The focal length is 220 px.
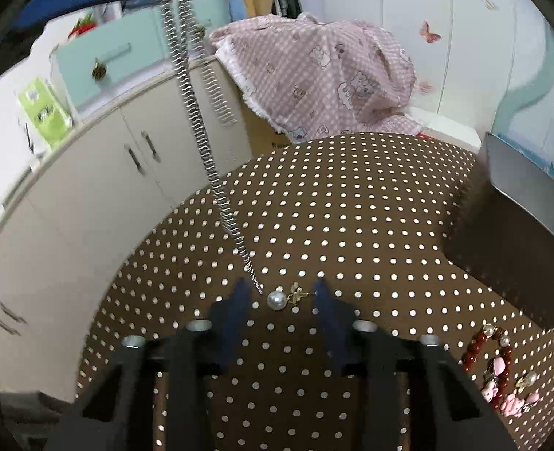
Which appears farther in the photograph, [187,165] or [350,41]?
[187,165]

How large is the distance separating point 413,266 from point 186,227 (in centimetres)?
17.3

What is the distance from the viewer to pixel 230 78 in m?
0.761

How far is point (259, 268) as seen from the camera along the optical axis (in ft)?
0.472

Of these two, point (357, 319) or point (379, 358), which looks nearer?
point (379, 358)

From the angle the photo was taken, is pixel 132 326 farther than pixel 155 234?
No

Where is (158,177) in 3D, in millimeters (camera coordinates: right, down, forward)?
(-416, -169, 700)

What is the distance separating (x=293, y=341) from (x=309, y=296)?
29 millimetres

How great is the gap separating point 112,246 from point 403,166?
807 mm

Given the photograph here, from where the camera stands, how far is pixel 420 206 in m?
0.158

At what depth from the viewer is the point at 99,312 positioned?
0.429 ft

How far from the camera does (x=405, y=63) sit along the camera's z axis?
0.695 m

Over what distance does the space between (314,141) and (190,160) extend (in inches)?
27.47

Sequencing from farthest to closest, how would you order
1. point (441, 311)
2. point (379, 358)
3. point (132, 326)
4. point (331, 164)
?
point (331, 164), point (132, 326), point (441, 311), point (379, 358)

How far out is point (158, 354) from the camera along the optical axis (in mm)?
64

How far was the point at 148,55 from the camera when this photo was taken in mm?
524

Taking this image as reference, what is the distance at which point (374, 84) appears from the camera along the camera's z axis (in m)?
0.670

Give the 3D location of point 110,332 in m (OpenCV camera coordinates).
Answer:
(-0.125, 0.079, 0.119)

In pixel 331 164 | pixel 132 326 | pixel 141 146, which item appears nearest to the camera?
pixel 132 326

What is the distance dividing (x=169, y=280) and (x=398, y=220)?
174 millimetres

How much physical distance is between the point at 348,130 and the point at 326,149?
21.57 inches

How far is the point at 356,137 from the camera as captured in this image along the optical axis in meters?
0.232

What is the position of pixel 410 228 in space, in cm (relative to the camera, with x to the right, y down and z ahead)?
(10.0, 0.2, 14.7)
